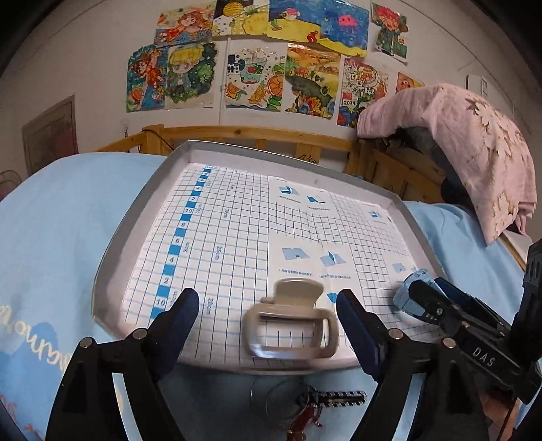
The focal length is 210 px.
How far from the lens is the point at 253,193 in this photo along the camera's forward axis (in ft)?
0.81

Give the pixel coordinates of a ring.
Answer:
[325,397]

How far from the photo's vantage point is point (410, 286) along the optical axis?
0.17 meters

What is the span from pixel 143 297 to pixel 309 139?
0.95 metres

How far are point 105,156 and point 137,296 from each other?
210 millimetres

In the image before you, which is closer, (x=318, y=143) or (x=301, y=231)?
(x=301, y=231)

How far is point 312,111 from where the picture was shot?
33.35 inches

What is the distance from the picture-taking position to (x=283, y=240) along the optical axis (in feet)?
0.69

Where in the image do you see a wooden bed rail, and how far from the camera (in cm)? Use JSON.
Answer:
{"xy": [237, 132], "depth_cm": 87.0}

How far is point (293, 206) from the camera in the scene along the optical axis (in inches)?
9.81

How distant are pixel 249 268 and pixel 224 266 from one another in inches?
0.84

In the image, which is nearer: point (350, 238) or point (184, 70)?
point (350, 238)

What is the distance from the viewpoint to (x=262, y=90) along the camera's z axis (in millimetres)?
787

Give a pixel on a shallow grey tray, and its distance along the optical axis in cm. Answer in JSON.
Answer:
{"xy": [136, 217], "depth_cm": 16.0}

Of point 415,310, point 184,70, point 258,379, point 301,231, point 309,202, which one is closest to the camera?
point 258,379

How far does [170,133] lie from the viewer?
0.85 meters

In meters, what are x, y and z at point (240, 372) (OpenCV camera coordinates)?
(-0.018, 0.085, 0.111)

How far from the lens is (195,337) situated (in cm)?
13.2

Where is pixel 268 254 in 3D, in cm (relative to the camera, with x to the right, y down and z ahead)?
(0.1, 1.7, 19.3)

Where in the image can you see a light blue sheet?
(51, 221)

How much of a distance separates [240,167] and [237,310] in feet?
0.63
